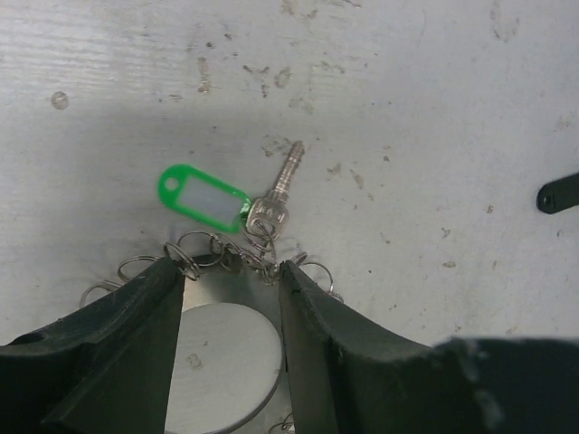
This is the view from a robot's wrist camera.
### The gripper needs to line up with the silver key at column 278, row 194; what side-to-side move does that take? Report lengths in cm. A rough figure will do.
Right by 2 centimeters

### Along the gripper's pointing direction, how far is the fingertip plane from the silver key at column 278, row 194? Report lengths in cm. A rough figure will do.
6 centimeters

